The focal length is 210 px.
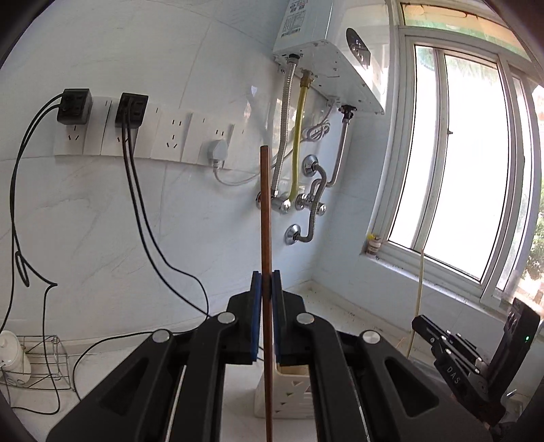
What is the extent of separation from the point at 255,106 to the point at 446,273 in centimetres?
76.3

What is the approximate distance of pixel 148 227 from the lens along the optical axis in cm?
32.7

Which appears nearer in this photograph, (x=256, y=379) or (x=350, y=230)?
(x=256, y=379)

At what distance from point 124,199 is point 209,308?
33.9cm

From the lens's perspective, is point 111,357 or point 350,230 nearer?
point 111,357

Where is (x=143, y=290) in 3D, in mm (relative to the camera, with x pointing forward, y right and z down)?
(352, -252, 125)

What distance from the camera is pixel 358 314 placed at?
0.670 metres

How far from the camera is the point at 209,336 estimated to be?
64 mm

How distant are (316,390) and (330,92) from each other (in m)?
0.597

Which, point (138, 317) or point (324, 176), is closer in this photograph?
point (138, 317)

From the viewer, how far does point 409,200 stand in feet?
2.095

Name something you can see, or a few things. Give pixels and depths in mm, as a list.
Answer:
- brown chopstick [266, 238]: 133 mm

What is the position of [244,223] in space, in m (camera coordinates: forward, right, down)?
(0.479, -0.057, -0.011)

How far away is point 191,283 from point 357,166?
64.3 cm

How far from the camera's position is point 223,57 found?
28.9 centimetres

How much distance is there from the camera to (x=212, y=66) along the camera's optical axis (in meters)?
0.285

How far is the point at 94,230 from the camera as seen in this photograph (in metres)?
0.254

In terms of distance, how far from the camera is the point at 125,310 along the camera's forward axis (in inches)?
12.98
